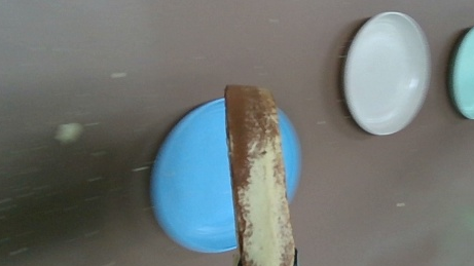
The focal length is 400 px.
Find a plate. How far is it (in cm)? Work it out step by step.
Pixel: (387, 64)
Edges: (386, 12), (386, 134)
Span in pixels = 134 − 12 = 122 px
Physical span ≈ 19.7 cm
Distance = focal length × physical span ÷ span in pixels = 400 × 19.7 ÷ 122 = 64.6 cm
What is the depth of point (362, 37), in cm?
61.5
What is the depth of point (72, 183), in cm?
40.9
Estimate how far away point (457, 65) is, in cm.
77.4
